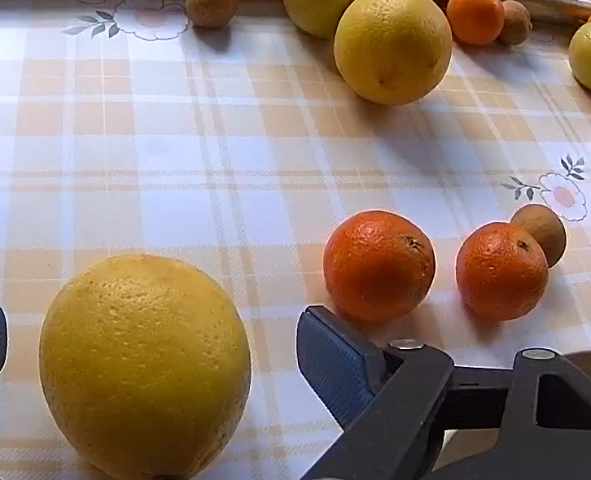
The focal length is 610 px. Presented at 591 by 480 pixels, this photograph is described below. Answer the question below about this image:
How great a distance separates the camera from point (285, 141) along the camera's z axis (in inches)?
10.25

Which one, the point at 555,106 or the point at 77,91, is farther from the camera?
the point at 555,106

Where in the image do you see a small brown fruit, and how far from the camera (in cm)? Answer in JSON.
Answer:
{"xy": [540, 233], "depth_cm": 24.1}

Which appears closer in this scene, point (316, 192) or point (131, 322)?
point (131, 322)

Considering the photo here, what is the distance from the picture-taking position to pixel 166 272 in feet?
0.46

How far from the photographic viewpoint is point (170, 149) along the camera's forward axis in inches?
9.47

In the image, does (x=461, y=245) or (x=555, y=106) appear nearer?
(x=461, y=245)

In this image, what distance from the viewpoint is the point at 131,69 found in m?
0.26

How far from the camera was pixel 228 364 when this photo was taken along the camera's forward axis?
0.13 m

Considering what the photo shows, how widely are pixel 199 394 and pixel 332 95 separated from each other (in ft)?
0.64

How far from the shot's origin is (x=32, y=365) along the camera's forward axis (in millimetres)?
175

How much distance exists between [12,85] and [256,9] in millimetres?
141

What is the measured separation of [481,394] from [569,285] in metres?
0.18

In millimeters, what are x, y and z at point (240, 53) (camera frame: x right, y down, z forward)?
(-25, -91, 289)

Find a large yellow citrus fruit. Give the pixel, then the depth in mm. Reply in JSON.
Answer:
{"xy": [146, 364], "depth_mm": 124}

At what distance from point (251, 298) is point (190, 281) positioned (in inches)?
2.90

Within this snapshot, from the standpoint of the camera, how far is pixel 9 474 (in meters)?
0.15

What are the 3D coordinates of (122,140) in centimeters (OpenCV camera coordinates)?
(-6.9, -4.0, 23.6)

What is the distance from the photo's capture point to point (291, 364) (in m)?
0.20
